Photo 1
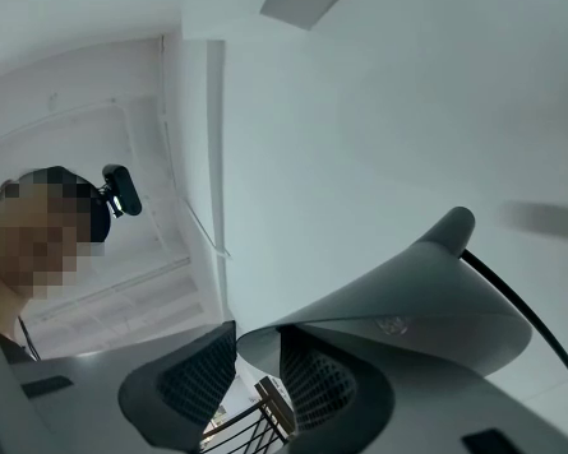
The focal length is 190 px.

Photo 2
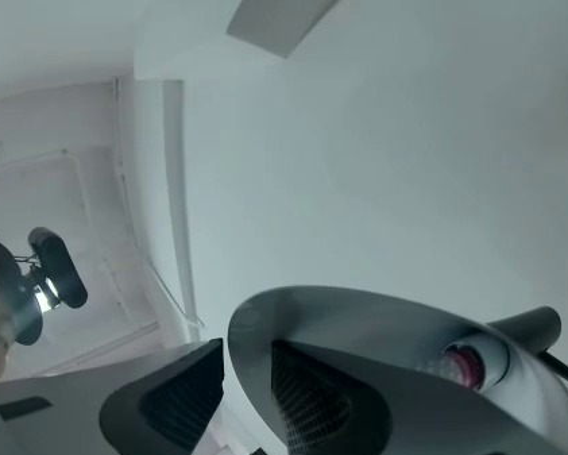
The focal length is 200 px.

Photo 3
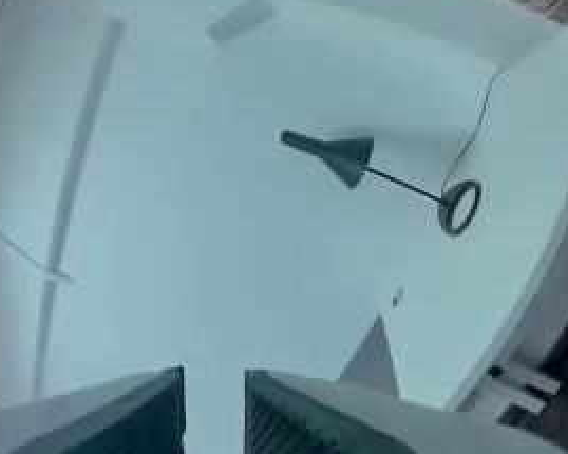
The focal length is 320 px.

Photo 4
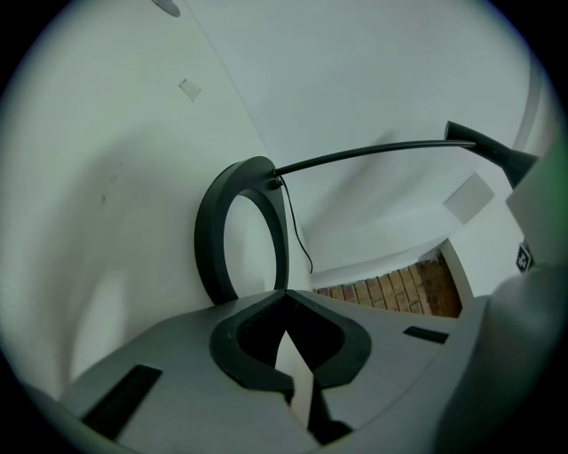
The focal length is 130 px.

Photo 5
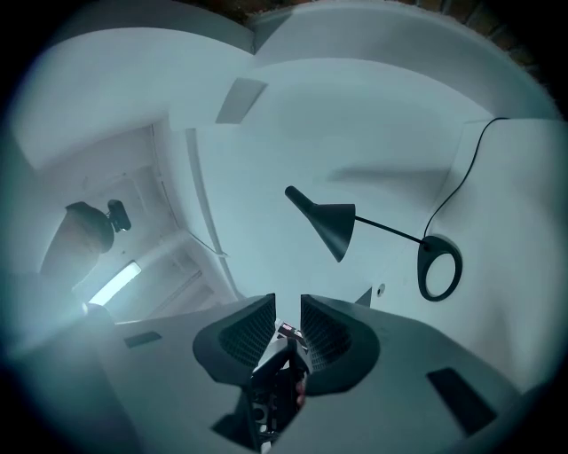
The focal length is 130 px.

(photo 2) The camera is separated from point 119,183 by 122 centimeters.
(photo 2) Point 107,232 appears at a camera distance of 130 centimeters.
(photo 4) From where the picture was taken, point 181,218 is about 6 centimeters away.
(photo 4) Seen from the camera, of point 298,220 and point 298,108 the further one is point 298,220.
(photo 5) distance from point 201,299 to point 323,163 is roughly 408 centimeters
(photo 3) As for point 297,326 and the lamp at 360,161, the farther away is point 297,326.
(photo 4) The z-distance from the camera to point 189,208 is 7 centimeters.
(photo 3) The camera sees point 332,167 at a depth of 76 centimeters.
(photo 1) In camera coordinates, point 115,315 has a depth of 241 centimeters.
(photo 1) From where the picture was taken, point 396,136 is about 30 centimeters away.
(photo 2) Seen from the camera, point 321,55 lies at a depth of 28 centimeters.
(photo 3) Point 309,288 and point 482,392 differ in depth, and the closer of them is point 482,392.
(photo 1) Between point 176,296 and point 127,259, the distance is 148 centimeters.
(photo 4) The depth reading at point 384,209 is 40 centimeters.
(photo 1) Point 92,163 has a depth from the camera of 108 centimeters.
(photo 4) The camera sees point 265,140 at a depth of 24 centimeters.
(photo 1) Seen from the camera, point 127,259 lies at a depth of 206 centimeters.
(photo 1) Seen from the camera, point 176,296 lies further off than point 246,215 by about 238 centimeters.
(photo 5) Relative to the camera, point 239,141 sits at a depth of 55 centimeters.
